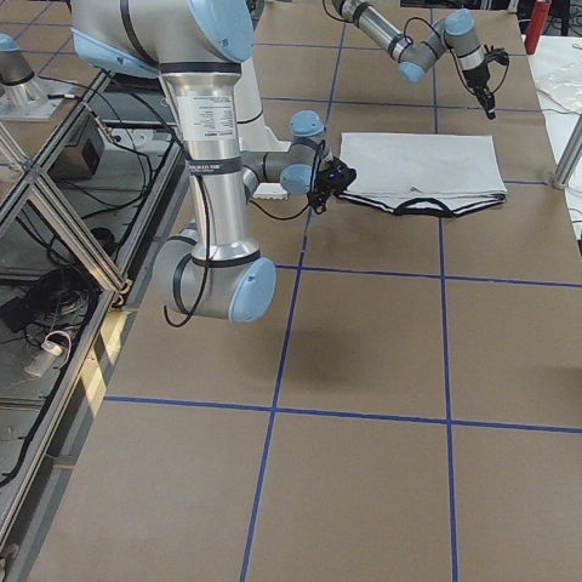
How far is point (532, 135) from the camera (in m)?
1.605
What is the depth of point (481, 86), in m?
1.375
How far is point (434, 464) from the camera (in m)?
0.955
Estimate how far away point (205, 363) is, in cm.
108.8
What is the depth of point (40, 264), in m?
2.166
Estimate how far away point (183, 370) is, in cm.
108.0
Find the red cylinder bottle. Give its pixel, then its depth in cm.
(540, 18), 199.6 cm
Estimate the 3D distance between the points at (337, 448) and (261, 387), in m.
0.232
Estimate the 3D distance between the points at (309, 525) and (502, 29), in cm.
215.7
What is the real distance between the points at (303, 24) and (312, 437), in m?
1.876
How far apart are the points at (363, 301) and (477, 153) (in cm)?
70.2
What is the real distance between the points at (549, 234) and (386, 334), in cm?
60.2
